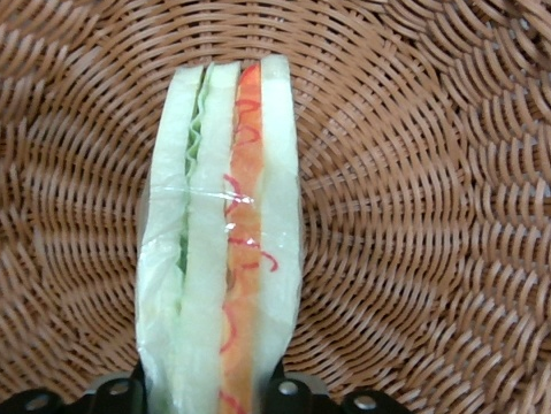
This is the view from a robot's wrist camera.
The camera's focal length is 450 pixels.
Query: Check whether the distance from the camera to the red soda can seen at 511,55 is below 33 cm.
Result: There isn't a red soda can in this view.
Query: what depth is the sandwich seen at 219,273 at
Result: 13 cm
